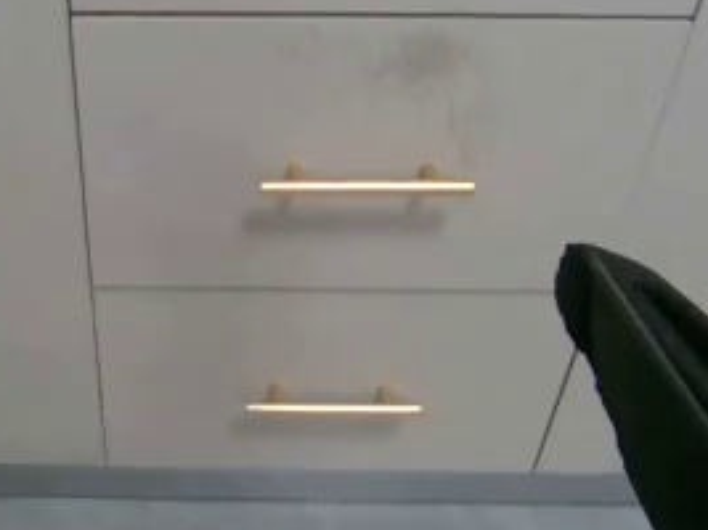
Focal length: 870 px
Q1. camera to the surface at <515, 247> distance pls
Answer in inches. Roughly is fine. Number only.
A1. 27

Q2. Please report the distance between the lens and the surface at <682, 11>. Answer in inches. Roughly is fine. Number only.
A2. 24

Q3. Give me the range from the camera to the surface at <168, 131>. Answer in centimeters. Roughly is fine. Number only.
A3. 59

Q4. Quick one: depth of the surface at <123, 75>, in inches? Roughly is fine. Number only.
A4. 22

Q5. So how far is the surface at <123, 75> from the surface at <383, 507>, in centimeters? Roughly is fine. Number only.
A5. 53

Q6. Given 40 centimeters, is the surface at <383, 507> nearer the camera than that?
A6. No.

